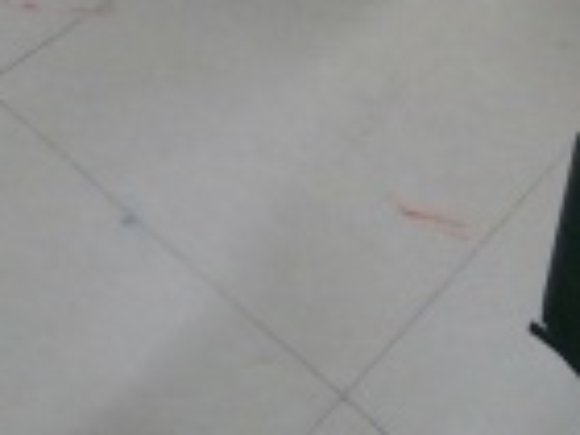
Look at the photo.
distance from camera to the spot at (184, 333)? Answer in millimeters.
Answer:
153
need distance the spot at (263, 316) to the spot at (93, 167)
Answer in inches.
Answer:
1.7
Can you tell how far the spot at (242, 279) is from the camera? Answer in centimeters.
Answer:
16.1
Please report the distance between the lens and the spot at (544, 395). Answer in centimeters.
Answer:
15.9
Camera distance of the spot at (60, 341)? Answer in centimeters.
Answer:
14.9
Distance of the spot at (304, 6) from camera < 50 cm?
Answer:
Yes
